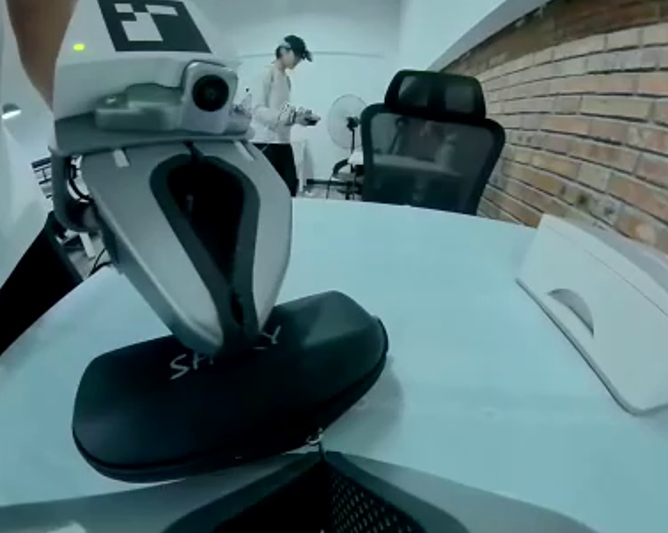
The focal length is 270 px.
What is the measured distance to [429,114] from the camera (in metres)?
0.92

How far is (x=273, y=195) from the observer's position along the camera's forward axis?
0.408 feet

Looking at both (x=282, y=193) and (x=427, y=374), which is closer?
(x=282, y=193)

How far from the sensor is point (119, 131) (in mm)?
97

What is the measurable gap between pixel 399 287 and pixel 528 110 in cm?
103.0

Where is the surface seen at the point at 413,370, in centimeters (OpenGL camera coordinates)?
(5.2, -6.6, -15.9)

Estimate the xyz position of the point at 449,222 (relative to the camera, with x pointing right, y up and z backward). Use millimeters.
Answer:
(196, 81, -449)

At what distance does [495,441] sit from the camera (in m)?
0.11

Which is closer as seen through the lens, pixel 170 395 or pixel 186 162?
pixel 170 395

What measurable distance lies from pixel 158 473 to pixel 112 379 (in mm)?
43

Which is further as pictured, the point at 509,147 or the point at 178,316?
the point at 509,147

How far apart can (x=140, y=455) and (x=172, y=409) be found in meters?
0.02

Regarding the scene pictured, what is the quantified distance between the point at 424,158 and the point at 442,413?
0.99 meters

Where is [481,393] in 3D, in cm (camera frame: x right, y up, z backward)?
(9.4, -7.6, -14.3)

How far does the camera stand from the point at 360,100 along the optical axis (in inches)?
128.00

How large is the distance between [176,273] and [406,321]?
0.561 ft

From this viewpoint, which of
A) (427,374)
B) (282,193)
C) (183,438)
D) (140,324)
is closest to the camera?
(183,438)

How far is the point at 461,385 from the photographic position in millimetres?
149

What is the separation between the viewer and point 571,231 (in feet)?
0.69

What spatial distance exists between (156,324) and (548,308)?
35.9 cm

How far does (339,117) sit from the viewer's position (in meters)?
3.41

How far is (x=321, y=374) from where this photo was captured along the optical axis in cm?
9.9

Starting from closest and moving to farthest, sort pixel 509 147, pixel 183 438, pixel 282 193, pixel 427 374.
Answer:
1. pixel 183 438
2. pixel 282 193
3. pixel 427 374
4. pixel 509 147
